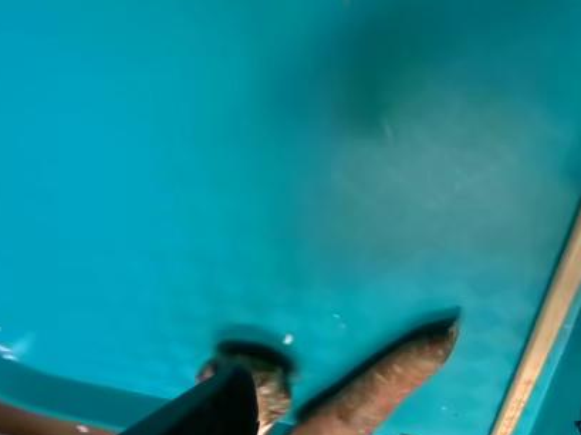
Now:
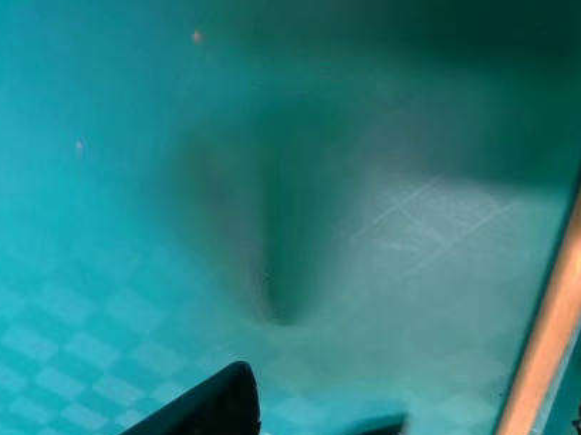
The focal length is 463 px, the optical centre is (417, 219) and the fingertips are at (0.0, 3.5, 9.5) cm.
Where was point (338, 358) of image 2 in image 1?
[403, 252]
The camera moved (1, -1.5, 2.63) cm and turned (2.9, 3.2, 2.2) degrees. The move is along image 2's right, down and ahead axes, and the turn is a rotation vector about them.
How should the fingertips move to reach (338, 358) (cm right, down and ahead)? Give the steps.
Same point in image 1: (403, 252)
Lens distortion: small
Corrected for the turn = (403, 252) rotated by (-2.9, -3.2, -2.2) degrees = (379, 277)
Shift in y = 277 - 358 = -81 px
Pixels from centre = 277 - 219 = 58 px
Depth = (focal length * move down - pixels from centre * move ahead) / shift = (463 * (-1.5) - 58 * 2.63) / (-81) = (-694.5 - 152.54) / (-81) = -847.04 / (-81) = 10.5 cm
Right of the camera = (x - centre x) * depth / focal length = (338 - 417) * 10.5 / 463 = -1.8 cm
Down from the camera = (y - centre y) * depth / focal length = (358 - 219) * 10.5 / 463 = 3.2 cm
Offset = (right, down, depth) - fingertips = (-1.8, 3.2, 10.5) - (0.0, 3.5, 9.5) = (-1.8, -0.3, 1.0) cm
Would the fingertips close on that exact spot? maybe
